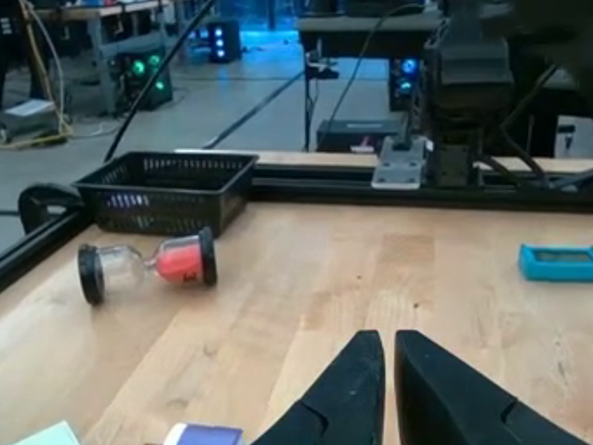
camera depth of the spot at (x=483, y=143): 22.5in
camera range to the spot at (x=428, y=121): 22.4in
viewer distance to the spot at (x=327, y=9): 40.4in
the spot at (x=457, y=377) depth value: 3.2in
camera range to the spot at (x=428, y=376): 3.2in
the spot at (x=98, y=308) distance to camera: 17.2in
